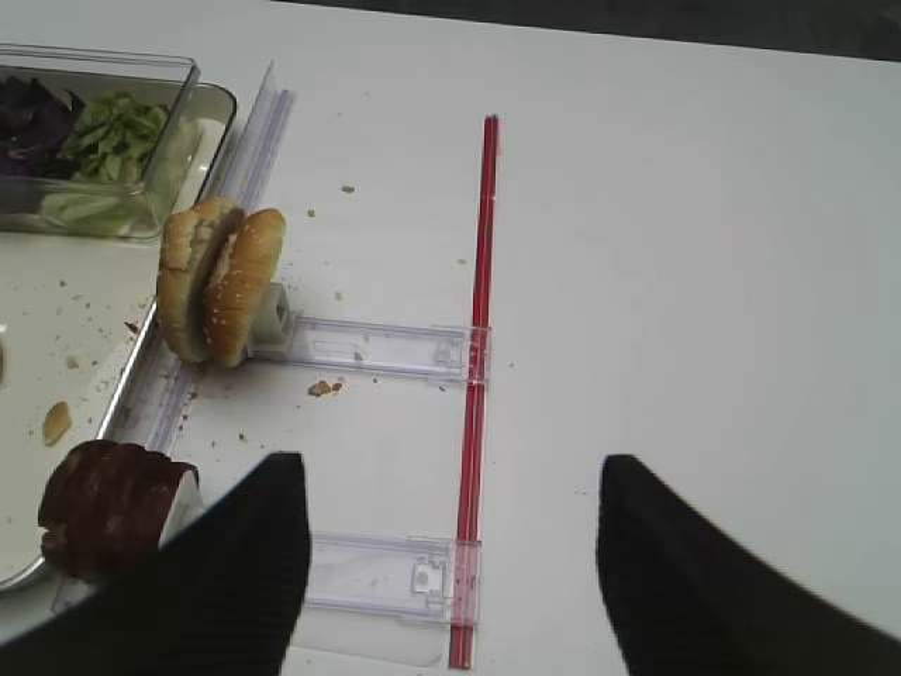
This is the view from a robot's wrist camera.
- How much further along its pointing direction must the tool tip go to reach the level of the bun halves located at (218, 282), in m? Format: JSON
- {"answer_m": 0.223}
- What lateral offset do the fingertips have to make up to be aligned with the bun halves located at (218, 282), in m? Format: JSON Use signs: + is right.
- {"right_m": -0.114}
